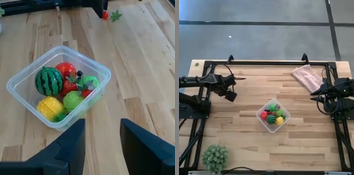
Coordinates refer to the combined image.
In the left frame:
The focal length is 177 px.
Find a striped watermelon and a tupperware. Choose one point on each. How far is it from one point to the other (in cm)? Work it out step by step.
Striped watermelon: at (48, 81), depth ≈ 36.8 cm
Tupperware: at (59, 87), depth ≈ 37.8 cm
Gap across the image ≈ 2.5 cm
Depth gap = 37.8 - 36.8 = 1.0 cm
Distance = sqrt(gap across the image^2 + depth gap^2) = sqrt(2.5^2 + 1.0^2) = 2.7 cm
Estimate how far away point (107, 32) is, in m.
0.578
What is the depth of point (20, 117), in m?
0.398
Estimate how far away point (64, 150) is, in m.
0.067
